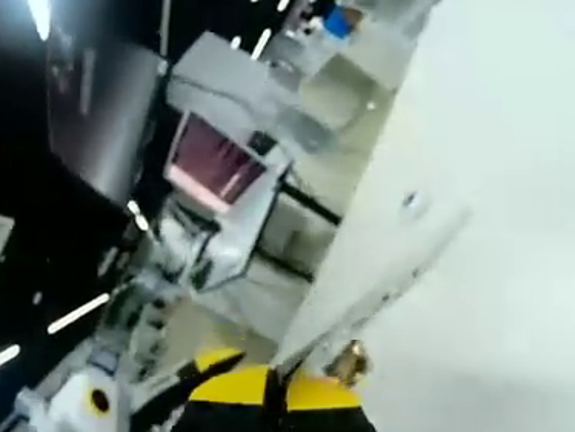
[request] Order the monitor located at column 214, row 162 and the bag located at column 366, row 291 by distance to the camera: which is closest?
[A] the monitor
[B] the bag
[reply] [B] the bag
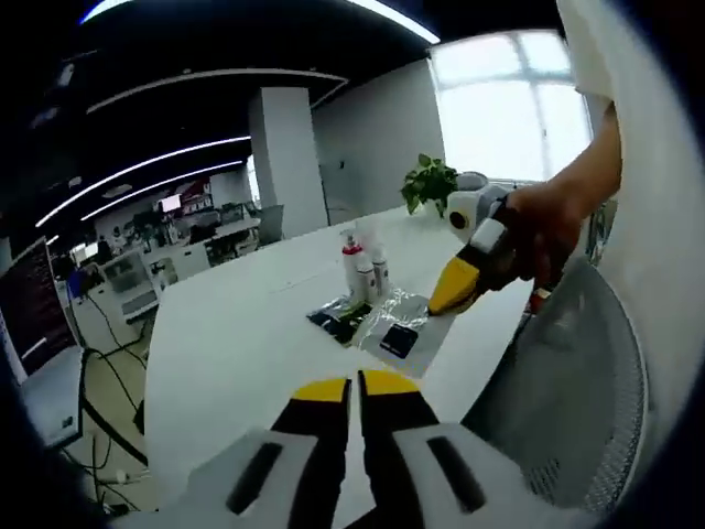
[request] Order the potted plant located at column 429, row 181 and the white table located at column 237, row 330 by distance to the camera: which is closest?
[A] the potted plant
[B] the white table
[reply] [B] the white table
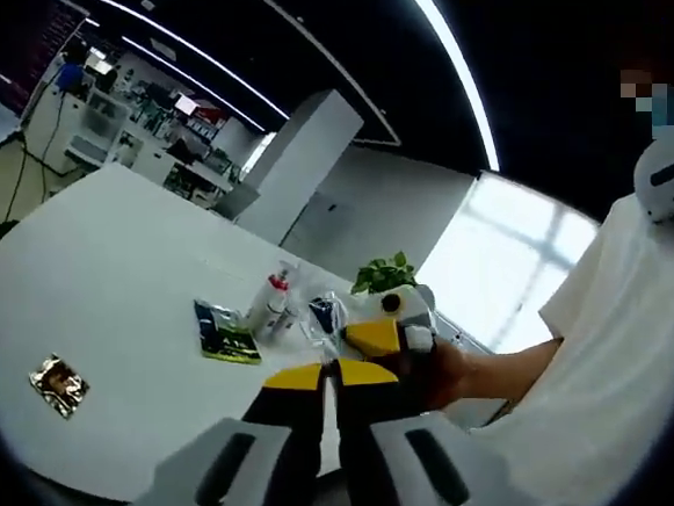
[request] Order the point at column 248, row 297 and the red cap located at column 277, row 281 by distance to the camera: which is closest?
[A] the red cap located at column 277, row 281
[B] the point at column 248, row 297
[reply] [A] the red cap located at column 277, row 281
